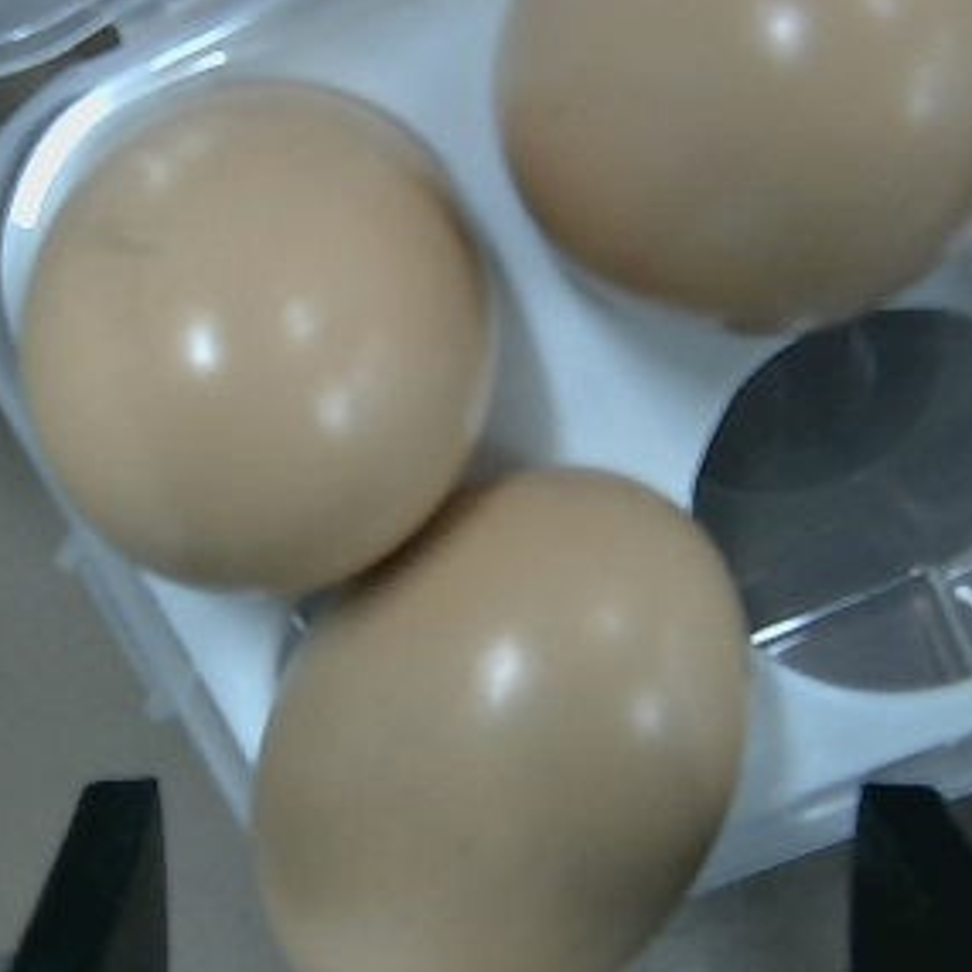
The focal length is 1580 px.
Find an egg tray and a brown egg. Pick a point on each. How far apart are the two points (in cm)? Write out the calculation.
Egg tray: pixel (383, 5), depth: about 14.1 cm
Brown egg: pixel (503, 738), depth: about 13.1 cm
Offset across the image: about 6.4 cm
Depth offset = 14.1 - 13.1 = 1.0 cm
Distance = sqrt(offset across the image^2 + depth offset^2) = sqrt(6.4^2 + 1.0^2) = 6.5 cm
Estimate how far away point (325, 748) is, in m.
0.14
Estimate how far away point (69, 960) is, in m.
0.12
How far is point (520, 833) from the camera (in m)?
0.13
